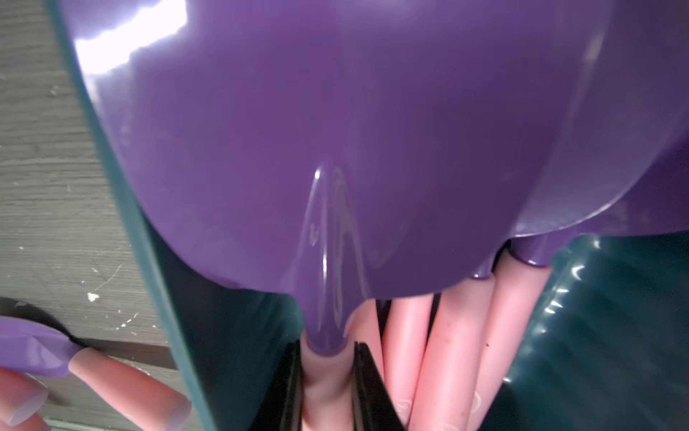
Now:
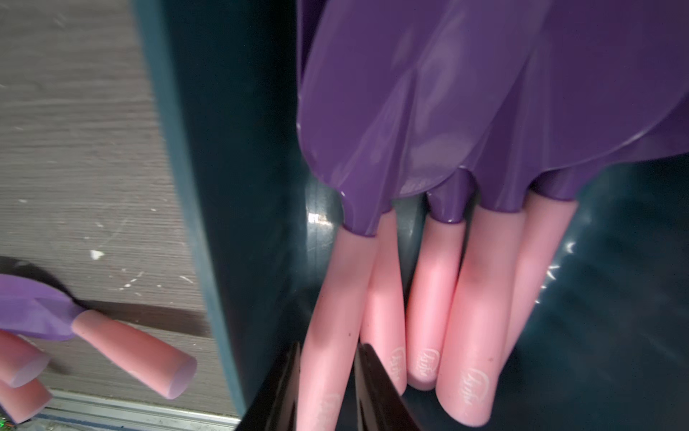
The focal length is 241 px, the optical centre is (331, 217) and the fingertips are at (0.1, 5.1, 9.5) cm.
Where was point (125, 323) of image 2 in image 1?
[121, 361]
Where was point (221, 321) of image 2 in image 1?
[198, 389]
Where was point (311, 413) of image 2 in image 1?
out of view
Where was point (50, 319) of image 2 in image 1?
[49, 357]
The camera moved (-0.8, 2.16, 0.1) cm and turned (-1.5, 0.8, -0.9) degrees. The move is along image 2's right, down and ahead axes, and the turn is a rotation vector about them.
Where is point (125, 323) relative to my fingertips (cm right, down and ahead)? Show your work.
In image 1: (121, 361)
Lens distortion: small, but non-square pixels can throw off triangulation
Depth by eye: about 20.6 cm
Right of the camera: about -17.6 cm
Down from the camera: about 8.5 cm
From the fingertips = (right, down, depth) - fingertips = (-17.6, 8.5, 20.6) - (0.1, 5.1, 9.5) = (-17.7, 3.4, 11.1) cm
Between the fingers? no
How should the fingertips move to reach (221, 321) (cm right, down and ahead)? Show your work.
In image 1: (198, 389)
Lens distortion: small, but non-square pixels can throw off triangulation
Depth by eye: about 8.1 cm
Right of the camera: about -3.7 cm
Down from the camera: about 3.3 cm
From the fingertips = (right, down, depth) - fingertips = (-3.7, 3.3, 8.1) - (0.1, 5.1, 9.5) = (-3.8, -1.8, -1.4) cm
Between the fingers? no
